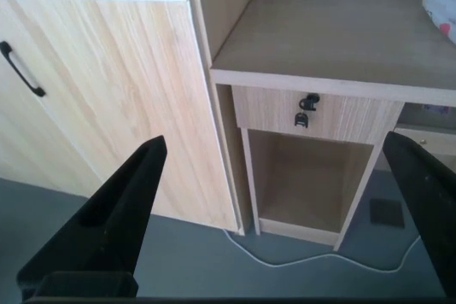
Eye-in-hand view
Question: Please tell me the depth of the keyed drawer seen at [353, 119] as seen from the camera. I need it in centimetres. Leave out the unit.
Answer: 47.6

